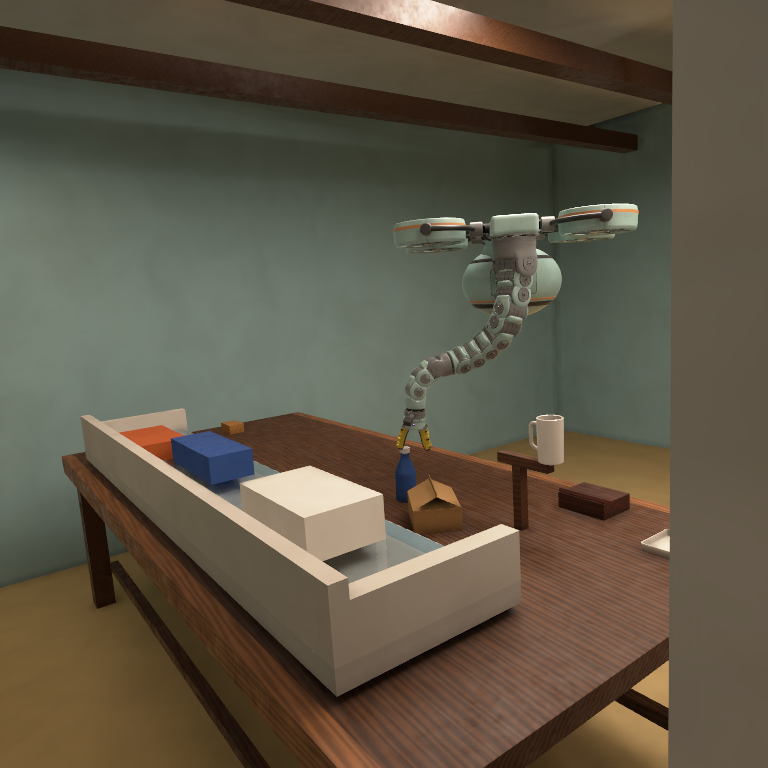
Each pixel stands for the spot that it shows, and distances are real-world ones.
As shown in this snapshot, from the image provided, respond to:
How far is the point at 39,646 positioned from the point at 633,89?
4.192 meters

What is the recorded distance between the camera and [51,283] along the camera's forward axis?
3.350m

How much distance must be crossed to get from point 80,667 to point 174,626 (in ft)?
1.347

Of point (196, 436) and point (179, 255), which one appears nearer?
point (196, 436)

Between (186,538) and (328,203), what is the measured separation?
3.197m

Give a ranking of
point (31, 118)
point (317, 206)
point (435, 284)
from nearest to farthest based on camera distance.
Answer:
point (31, 118)
point (317, 206)
point (435, 284)

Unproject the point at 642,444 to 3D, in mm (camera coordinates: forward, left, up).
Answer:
(5329, -2275, -532)

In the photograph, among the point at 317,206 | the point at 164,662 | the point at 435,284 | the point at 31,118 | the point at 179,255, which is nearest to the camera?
the point at 164,662

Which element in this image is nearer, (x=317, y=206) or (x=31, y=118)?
(x=31, y=118)

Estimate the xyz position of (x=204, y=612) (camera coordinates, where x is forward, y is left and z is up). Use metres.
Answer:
(1.367, 0.405, -0.516)

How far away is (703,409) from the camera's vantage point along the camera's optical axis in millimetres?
682

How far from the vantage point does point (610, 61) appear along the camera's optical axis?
3.214m

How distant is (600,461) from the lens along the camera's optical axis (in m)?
4.915

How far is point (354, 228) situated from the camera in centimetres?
447.2

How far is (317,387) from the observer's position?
14.436ft

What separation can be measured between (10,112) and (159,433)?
2.059m

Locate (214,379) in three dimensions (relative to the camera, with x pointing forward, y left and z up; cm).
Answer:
(394.2, 110.3, 2.9)

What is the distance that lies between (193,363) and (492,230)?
2.581 m

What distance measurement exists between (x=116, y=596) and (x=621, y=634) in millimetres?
2766

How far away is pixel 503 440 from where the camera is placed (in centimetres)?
561.2

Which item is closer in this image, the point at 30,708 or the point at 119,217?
the point at 30,708

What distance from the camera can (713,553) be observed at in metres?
0.696

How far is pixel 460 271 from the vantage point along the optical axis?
16.810ft
